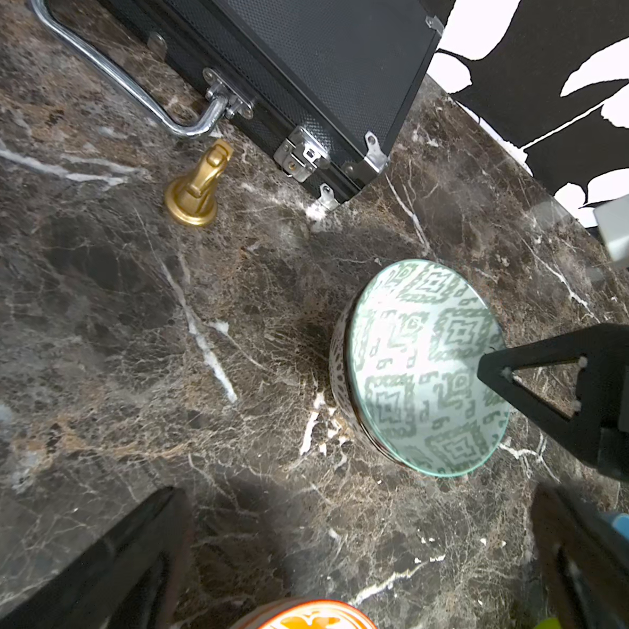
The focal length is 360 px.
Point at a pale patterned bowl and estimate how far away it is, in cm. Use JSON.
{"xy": [417, 328], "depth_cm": 25.2}
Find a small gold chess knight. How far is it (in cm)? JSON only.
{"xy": [190, 201], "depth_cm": 19.5}
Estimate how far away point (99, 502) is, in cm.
16.3
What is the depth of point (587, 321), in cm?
54.2
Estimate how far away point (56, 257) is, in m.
0.174
